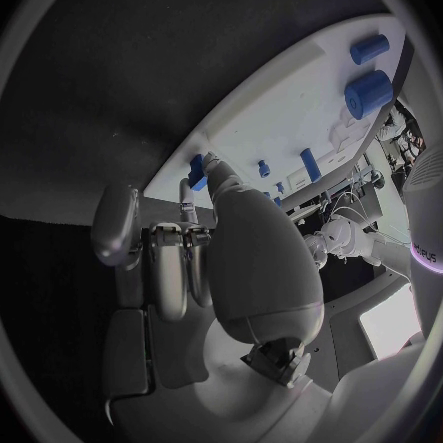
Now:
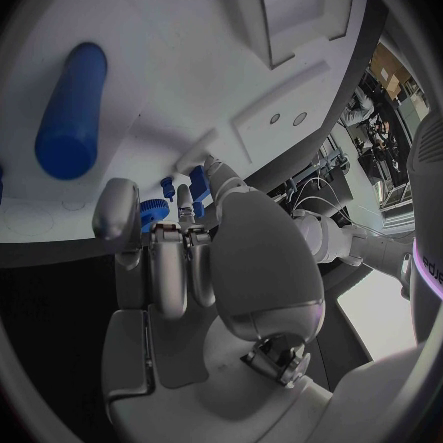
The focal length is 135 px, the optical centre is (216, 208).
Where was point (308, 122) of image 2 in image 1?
[345, 158]
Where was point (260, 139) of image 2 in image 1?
[321, 168]
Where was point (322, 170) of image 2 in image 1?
[355, 185]
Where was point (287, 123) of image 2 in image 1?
[334, 161]
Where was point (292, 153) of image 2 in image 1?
[333, 172]
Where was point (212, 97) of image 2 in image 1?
[314, 155]
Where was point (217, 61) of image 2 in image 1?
[320, 146]
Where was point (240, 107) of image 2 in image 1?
[319, 157]
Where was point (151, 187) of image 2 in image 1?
[272, 185]
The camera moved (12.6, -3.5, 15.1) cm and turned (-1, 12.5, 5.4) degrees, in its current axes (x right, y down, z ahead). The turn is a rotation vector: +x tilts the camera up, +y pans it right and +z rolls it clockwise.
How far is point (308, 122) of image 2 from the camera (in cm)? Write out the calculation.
Same point in image 1: (345, 158)
Lens distortion: too large to triangulate
Estimated depth ≈ 16.0 cm
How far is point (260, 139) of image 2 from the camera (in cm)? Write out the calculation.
Same point in image 1: (321, 168)
Lens distortion: too large to triangulate
Estimated depth ≈ 14.8 cm
